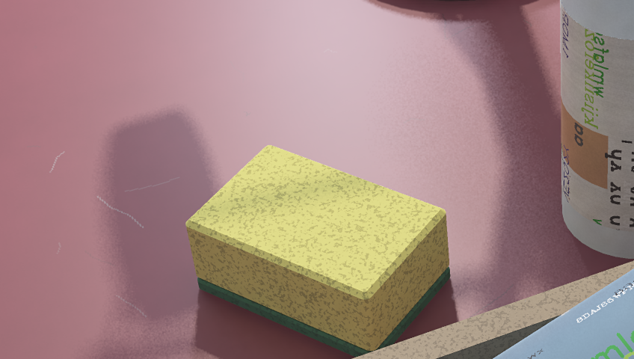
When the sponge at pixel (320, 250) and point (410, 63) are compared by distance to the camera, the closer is the sponge at pixel (320, 250).
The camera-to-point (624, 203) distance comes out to 63.7 cm.
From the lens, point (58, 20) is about 83.3 cm away.
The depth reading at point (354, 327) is 61.6 cm.
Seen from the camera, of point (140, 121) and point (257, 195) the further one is point (140, 121).
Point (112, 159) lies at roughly 74.0 cm from the camera.
